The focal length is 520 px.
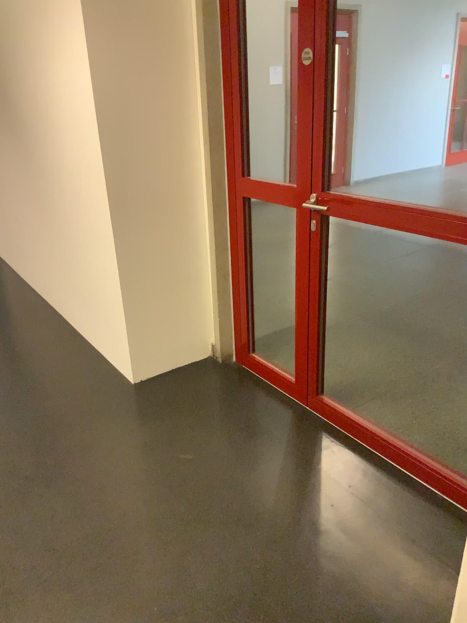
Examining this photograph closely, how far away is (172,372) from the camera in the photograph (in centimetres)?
301

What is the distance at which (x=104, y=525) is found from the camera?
1.95 metres

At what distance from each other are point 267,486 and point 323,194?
1227mm

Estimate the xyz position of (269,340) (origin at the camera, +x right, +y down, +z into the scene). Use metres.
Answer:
(0.24, 0.23, 3.35)

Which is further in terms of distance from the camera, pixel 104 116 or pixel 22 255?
pixel 22 255

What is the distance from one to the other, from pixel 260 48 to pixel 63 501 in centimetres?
240

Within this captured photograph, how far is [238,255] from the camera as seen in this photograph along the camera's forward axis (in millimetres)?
2771

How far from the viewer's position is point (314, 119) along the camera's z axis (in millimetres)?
2053

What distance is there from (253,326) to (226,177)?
1139 mm

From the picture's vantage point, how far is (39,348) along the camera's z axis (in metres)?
3.38

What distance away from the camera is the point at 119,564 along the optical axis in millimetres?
1778

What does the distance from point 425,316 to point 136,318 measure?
6.62 ft

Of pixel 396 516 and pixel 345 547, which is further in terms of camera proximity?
pixel 396 516

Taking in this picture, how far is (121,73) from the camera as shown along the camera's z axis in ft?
7.75

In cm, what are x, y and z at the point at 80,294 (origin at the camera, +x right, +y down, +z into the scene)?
(-95, -6, 324)

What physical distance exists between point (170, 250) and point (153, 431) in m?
0.95

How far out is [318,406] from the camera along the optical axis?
2492mm

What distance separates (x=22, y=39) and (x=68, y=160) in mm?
810

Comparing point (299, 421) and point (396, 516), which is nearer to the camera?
point (396, 516)

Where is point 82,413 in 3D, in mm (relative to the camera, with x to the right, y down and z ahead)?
(-766, 558, 2648)

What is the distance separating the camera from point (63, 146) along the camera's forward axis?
285 centimetres

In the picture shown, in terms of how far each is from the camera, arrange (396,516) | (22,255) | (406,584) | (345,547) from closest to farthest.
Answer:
(406,584) → (345,547) → (396,516) → (22,255)

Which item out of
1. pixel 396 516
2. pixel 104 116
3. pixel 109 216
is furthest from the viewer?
pixel 109 216
